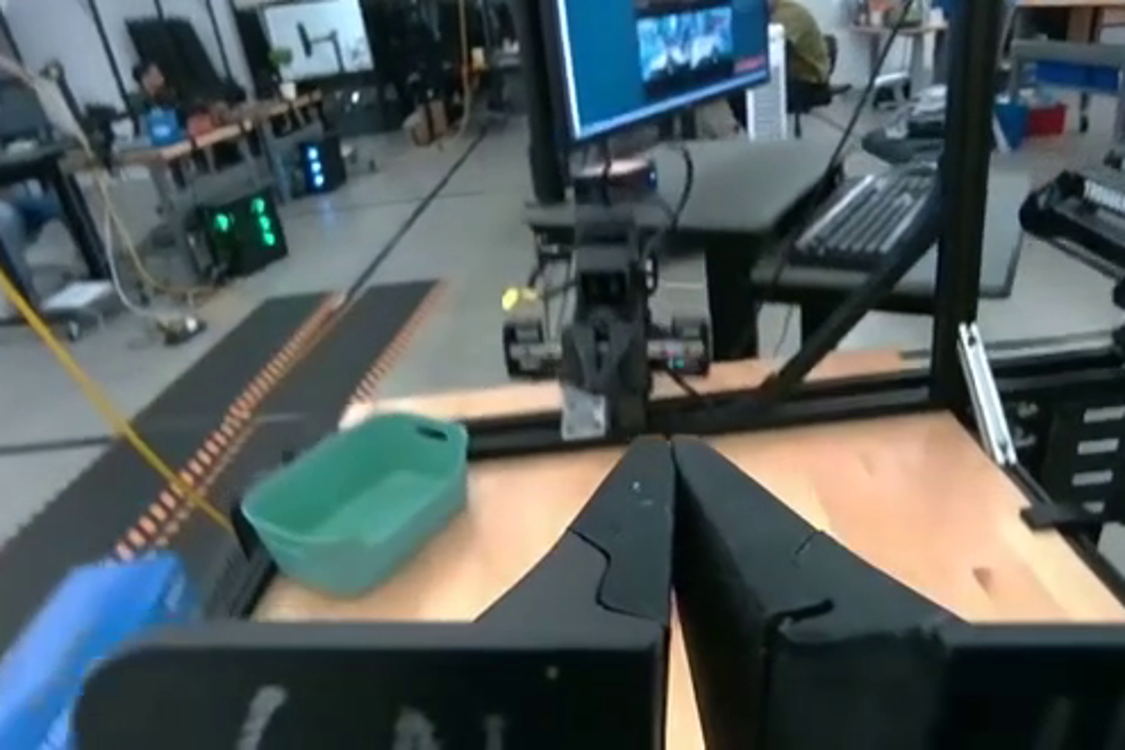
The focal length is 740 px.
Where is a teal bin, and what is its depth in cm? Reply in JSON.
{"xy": [353, 507], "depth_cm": 78.8}
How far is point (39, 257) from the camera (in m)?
4.307
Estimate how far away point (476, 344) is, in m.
3.218
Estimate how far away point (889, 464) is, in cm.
75.4
